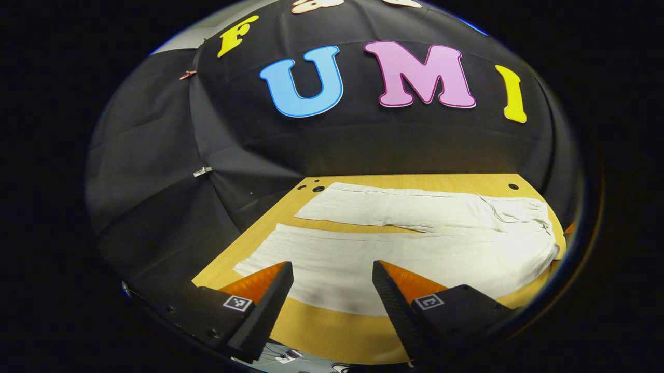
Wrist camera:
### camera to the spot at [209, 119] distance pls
Its depth is about 0.63 meters.

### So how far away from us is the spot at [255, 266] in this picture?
Close to 0.37 meters.

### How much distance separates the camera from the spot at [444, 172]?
It's roughly 0.59 meters from the lens.

